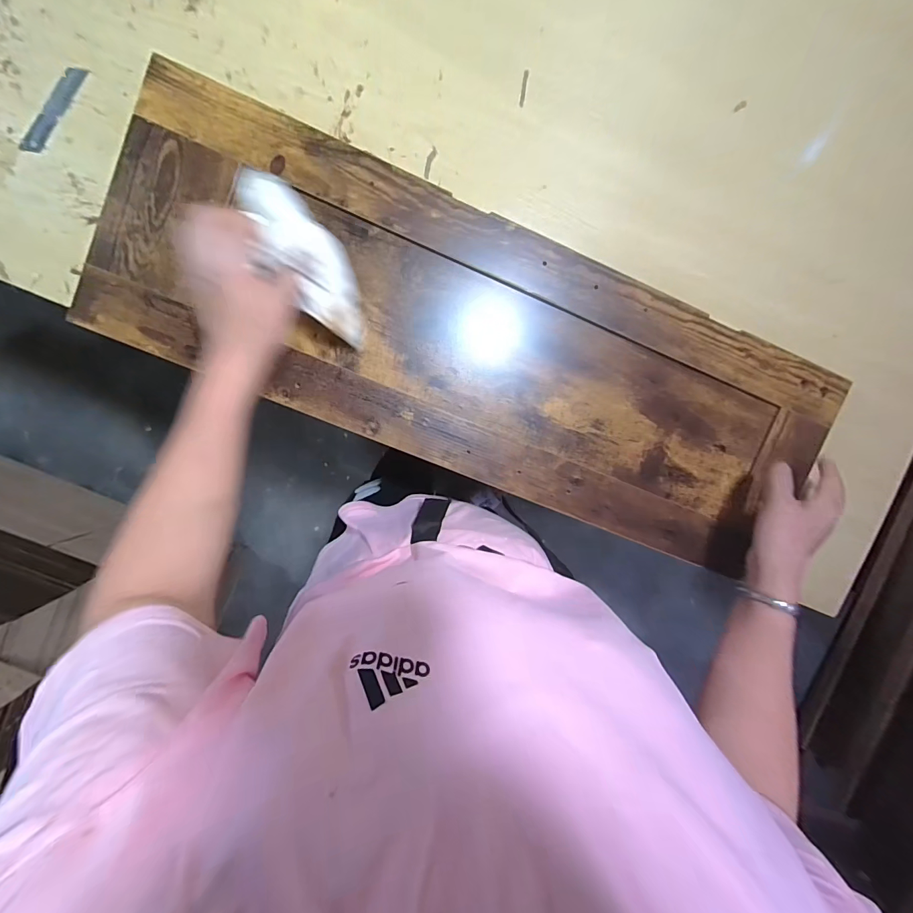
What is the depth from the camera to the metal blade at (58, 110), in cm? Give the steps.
Edge pixels: (79, 68), (28, 152)
Physical size across the line of sight ≈ 9.9 cm
Size in the image = √((79 - 28)² + (152 - 68)²) = 98 px
Focal length ≈ 410 px
Distance = focal length × physical size / size in the image = 410 × 9.9 / 98 = 41.4 cm
